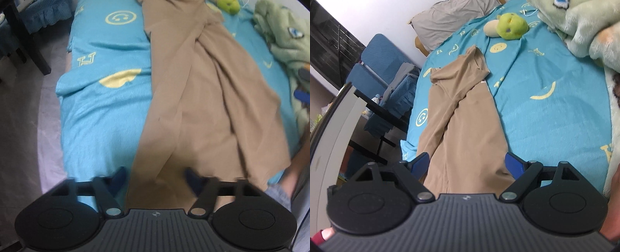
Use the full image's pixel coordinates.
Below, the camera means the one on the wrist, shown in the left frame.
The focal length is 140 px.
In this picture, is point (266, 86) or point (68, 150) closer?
point (68, 150)

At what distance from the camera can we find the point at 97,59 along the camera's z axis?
8.52 inches

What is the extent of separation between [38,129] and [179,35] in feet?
2.48

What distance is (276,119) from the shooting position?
209mm

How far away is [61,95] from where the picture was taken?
0.19 metres

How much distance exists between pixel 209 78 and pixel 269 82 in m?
0.21

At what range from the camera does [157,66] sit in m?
0.20

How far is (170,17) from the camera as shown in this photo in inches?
9.50

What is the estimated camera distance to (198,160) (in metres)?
0.19

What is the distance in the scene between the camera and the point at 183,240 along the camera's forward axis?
0.140 feet

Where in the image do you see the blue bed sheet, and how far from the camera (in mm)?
(104, 116), 195 mm

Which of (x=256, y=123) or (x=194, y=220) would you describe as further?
(x=256, y=123)

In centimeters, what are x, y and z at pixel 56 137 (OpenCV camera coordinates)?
(-48.0, 1.1, 57.7)

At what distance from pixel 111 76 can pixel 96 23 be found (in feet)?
0.69

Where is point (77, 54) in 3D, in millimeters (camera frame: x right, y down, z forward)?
(-158, -161, 226)

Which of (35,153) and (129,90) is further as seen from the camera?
(35,153)

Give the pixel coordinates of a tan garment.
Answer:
(203,108)

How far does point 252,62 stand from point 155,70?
228mm

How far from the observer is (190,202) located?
0.585 feet
